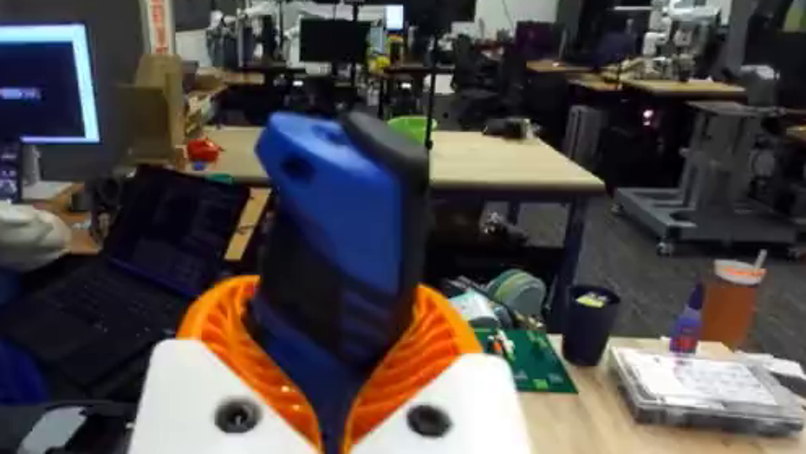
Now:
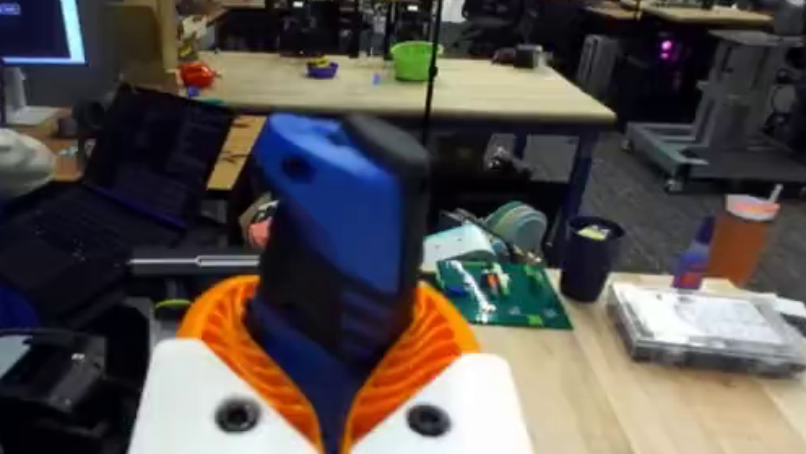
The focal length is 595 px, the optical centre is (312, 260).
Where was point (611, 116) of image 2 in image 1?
[599, 182]
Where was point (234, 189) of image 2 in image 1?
[244, 257]
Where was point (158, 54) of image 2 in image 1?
[166, 131]
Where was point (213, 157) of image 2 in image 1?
[229, 232]
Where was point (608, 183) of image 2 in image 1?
[601, 246]
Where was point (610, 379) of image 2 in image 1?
[615, 440]
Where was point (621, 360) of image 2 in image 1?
[625, 422]
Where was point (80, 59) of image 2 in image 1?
[94, 138]
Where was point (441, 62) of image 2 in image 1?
[435, 135]
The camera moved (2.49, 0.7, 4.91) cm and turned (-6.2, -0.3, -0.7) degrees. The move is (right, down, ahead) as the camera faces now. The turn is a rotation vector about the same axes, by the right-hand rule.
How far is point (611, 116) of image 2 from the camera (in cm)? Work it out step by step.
Same point in image 1: (599, 182)
Lens distortion: small
Without the rotation = (599, 182) rotated by (6.2, 0.3, 0.7) degrees = (610, 119)
Disparity in y = 119 - 116 = 3 px, too small to triangulate
Depth ~ 213.3 cm
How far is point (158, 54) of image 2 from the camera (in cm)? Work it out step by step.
Same point in image 1: (166, 131)
Lens distortion: small
Without the rotation = (166, 131) rotated by (6.2, 0.3, 0.7) degrees = (167, 60)
Disparity in x = 167 - 158 = 9 px, too small to triangulate
Depth ~ 226.4 cm
